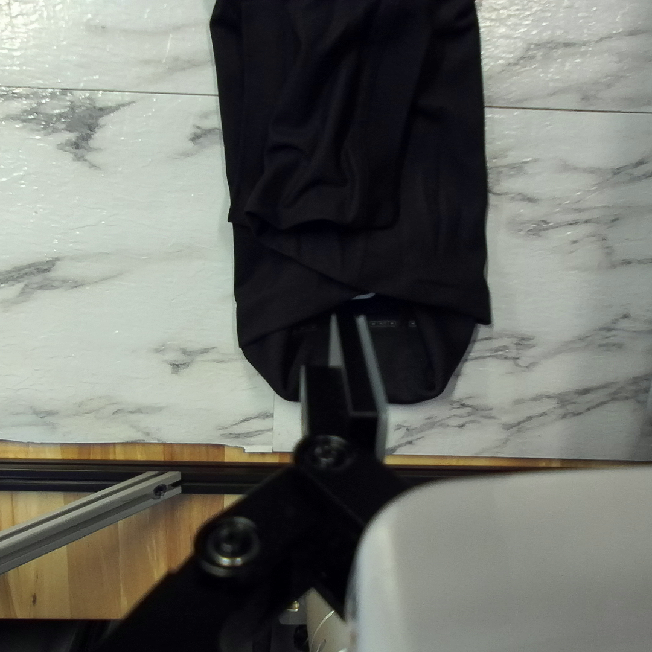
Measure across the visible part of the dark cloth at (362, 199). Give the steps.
Real span ≈ 18.5 cm
Edge pixels: (230, 204), (485, 195)
Span in pixels = √((485 - 230)² + (204 - 195)²) = 255 px
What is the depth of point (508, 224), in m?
0.482
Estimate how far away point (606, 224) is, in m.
0.484
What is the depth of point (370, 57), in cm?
42.0
